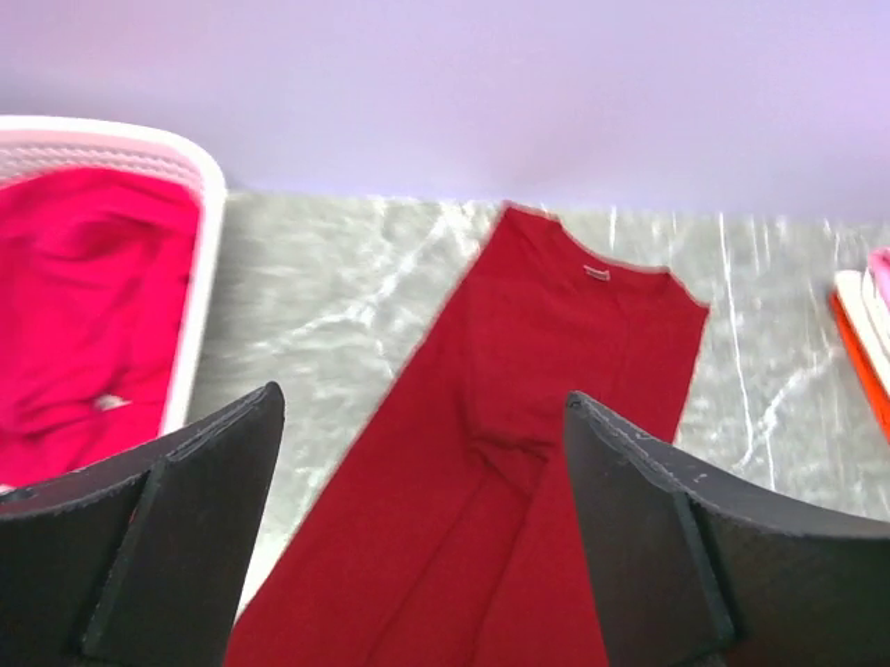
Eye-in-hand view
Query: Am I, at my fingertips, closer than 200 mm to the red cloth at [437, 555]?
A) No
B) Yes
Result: A)
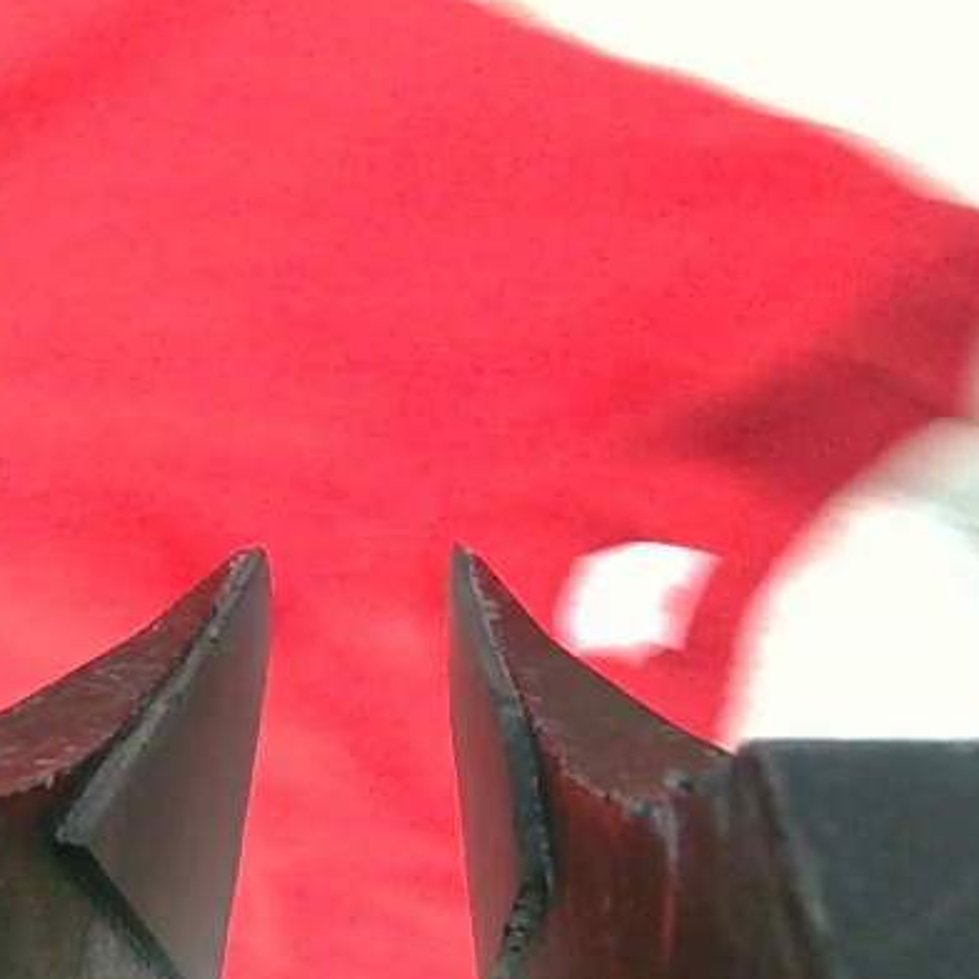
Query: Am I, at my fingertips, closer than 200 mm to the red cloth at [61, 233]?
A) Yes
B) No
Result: A)
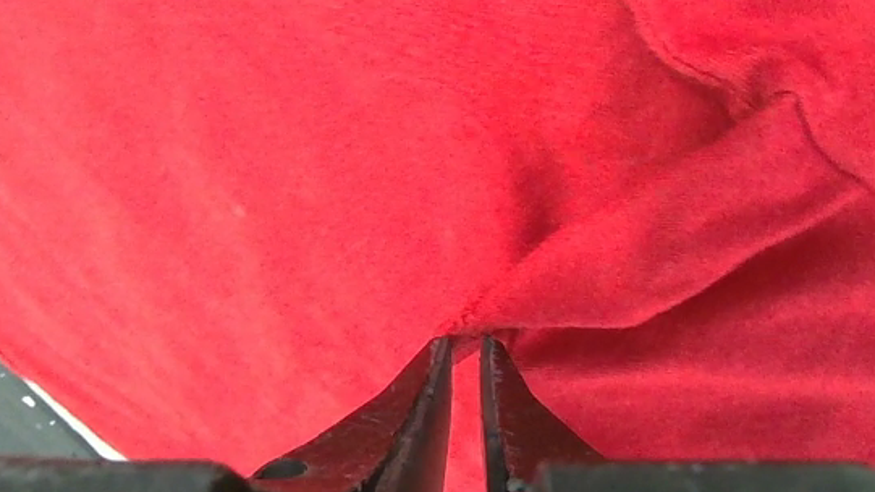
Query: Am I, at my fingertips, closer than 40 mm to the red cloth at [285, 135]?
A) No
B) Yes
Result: A)
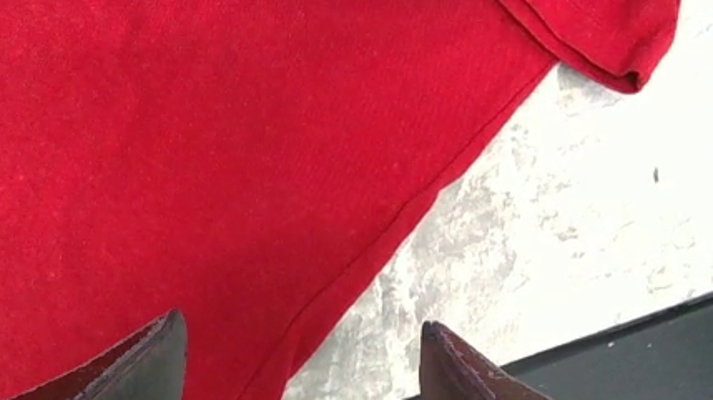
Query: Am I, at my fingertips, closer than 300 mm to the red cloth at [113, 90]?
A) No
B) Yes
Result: B)
